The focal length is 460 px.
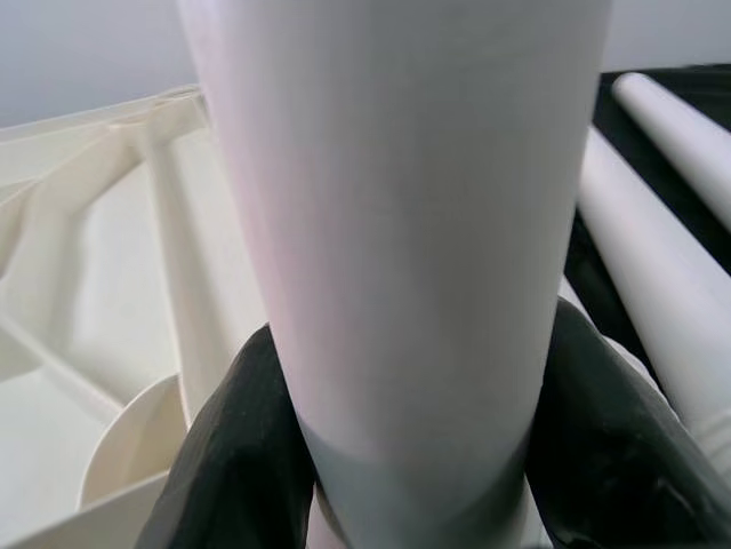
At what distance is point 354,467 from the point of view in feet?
0.197

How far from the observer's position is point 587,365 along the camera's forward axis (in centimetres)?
6.1

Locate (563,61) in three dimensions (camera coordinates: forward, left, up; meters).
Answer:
(0.047, -0.020, 0.021)

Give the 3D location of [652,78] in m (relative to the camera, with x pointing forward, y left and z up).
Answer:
(0.455, -0.281, 0.189)

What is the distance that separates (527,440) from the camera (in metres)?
0.064

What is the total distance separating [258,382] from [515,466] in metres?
0.037

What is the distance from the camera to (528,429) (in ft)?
0.205

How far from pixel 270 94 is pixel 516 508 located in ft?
0.215

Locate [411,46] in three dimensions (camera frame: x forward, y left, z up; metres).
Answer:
(0.043, -0.004, 0.021)

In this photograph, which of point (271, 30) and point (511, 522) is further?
point (511, 522)

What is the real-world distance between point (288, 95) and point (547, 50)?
1.04 inches

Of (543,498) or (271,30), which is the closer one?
(271,30)

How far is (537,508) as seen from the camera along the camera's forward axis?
0.068m

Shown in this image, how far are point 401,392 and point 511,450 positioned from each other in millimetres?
20

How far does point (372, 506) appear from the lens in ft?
0.203

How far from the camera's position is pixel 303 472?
0.064 m

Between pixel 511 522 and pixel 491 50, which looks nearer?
pixel 491 50

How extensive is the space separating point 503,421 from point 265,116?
45mm

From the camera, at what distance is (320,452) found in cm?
6.3

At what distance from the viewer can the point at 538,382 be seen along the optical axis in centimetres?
6.0
